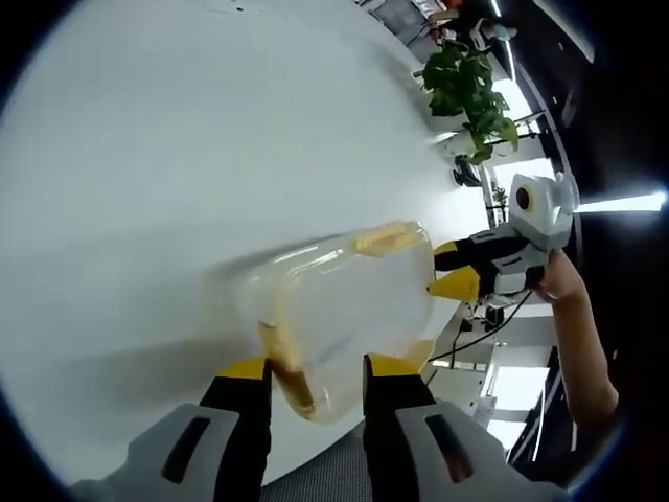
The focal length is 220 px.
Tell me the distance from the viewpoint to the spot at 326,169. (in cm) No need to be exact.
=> 22 centimetres
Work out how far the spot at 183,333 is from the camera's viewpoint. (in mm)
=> 118 millimetres
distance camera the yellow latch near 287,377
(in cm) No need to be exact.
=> 11 centimetres
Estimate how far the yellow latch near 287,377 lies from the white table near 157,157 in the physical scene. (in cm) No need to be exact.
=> 17 centimetres
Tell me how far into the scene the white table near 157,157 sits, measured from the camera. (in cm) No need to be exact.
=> 11 centimetres
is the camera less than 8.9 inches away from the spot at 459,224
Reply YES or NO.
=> NO
